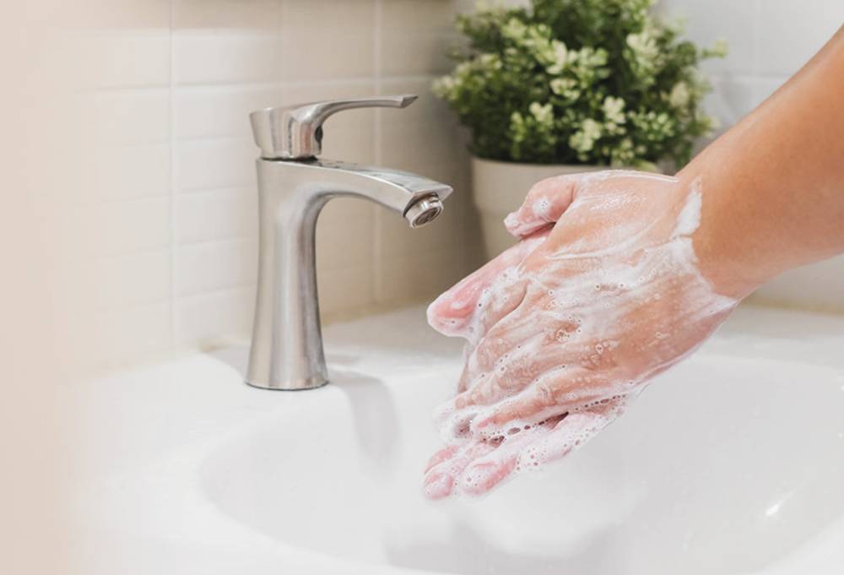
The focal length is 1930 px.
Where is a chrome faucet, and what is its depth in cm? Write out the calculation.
Position in the image: (297, 230)
Edge pixels: (269, 387), (345, 100)
Size in the image = √((345 - 269)² + (387 - 100)²) = 297 px
Actual size ≈ 17.1 cm
Depth = focal length × actual size / size in the image = 1930 × 17.1 / 297 = 111.1 cm
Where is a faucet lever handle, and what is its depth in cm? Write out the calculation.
Position in the image: (308, 124)
Edge pixels: (256, 141), (414, 95)
Size in the image = √((414 - 256)² + (141 - 95)²) = 165 px
Actual size ≈ 9.4 cm
Depth = focal length × actual size / size in the image = 1930 × 9.4 / 165 = 110.0 cm
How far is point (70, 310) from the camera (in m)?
1.116
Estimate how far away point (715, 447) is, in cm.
118.4
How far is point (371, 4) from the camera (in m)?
1.299
